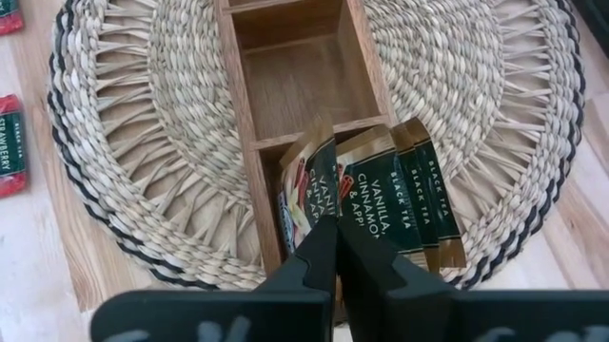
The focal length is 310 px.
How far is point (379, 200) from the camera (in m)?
0.131
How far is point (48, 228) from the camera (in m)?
0.191
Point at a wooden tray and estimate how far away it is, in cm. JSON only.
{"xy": [303, 61], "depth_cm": 20.4}
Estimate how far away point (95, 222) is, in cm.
19.3
